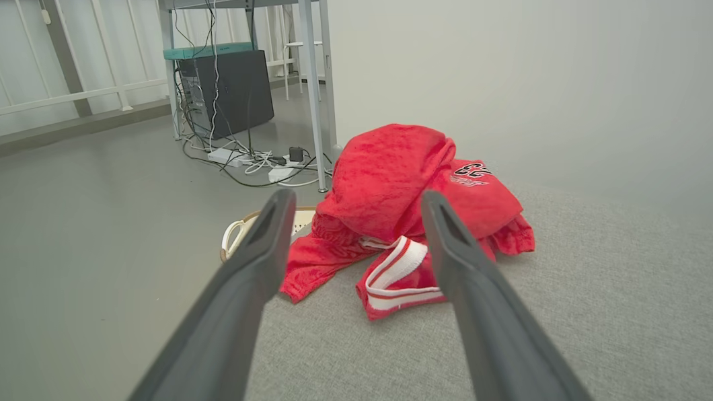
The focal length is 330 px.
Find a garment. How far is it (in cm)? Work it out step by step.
Position in the image: (397, 162)
Opposite edges: (345, 148), (431, 301)
Size in the image = sqrt((431 - 345)**2 + (301 - 148)**2) = 176 px
Actual size ~ 14.6 cm
Distance = focal length * actual size / size in the image = 330 * 14.6 / 176 = 27.4 cm
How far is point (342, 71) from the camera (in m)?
0.920
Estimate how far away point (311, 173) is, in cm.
143.7
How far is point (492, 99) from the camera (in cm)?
73.1
